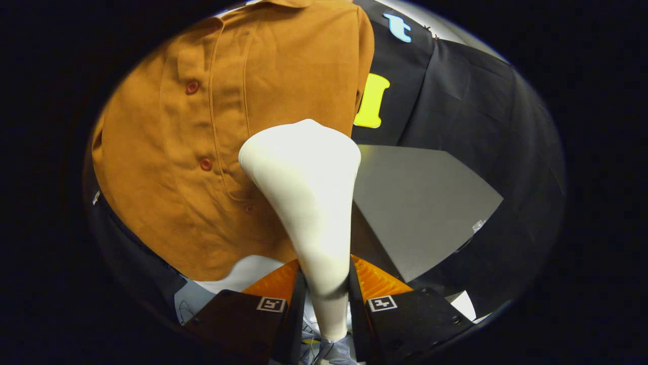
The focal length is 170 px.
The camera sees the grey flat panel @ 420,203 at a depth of 22.6 centimetres.
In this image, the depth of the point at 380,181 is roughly 24.6 centimetres.
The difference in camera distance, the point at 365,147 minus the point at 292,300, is 24.6 centimetres.
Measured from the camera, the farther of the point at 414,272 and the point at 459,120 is the point at 459,120.
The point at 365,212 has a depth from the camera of 19.7 centimetres.
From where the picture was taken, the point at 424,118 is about 80.6 centimetres away.
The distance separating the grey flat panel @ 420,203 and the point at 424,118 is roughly 90.5 centimetres.
